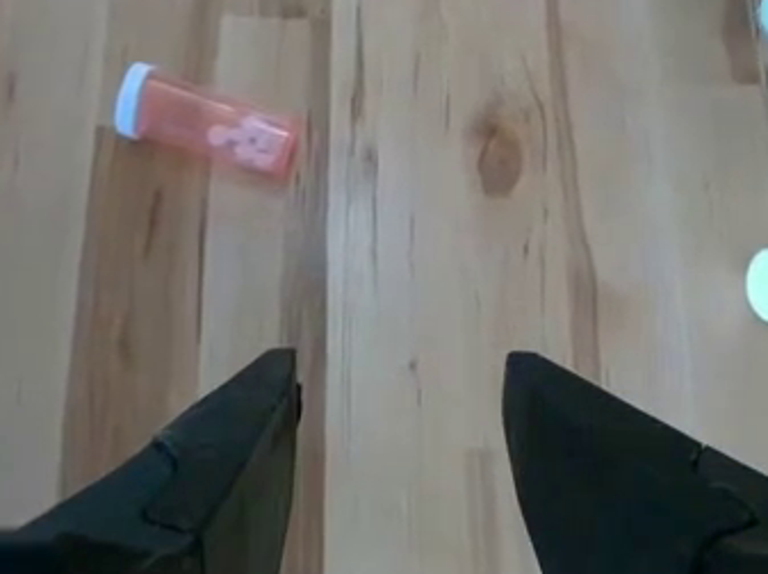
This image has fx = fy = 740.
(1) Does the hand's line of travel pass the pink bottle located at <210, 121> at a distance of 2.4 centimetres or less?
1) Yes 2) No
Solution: 2)
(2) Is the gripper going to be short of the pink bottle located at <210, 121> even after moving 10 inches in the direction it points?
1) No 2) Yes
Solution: 1)
